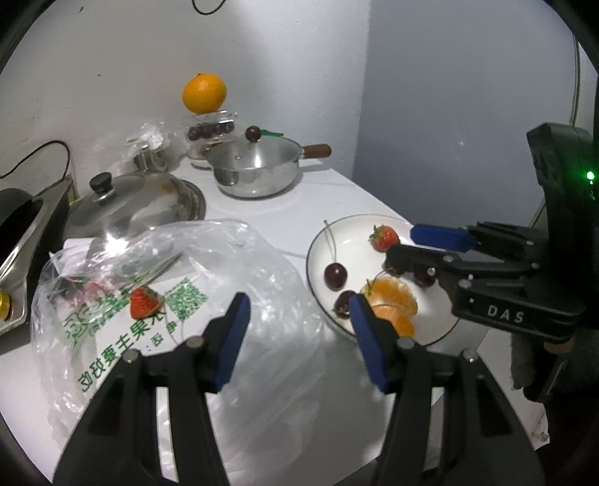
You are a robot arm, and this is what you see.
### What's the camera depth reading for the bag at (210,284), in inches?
9.6 inches

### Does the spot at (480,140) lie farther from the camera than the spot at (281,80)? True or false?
false

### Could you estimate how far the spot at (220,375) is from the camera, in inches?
2.7 inches

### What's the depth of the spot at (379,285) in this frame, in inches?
8.5 inches

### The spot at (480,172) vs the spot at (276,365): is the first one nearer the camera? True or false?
false

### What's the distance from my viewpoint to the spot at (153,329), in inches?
7.8 inches

